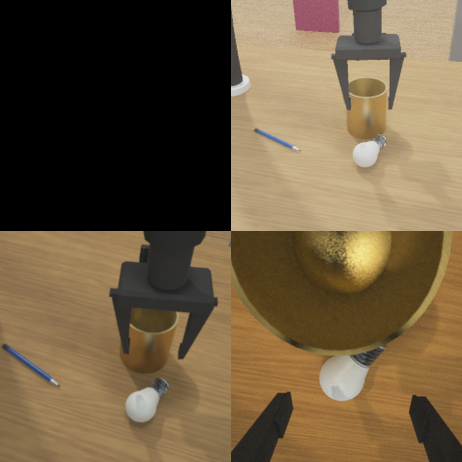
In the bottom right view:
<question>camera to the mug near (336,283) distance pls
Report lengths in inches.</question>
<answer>6.8 in</answer>
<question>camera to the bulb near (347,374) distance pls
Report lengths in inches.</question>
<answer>7.0 in</answer>
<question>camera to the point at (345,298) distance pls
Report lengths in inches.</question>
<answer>6.6 in</answer>
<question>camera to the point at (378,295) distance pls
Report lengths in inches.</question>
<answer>5.5 in</answer>
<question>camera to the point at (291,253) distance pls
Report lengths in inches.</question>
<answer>6.0 in</answer>
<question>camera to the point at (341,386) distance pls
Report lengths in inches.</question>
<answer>7.0 in</answer>
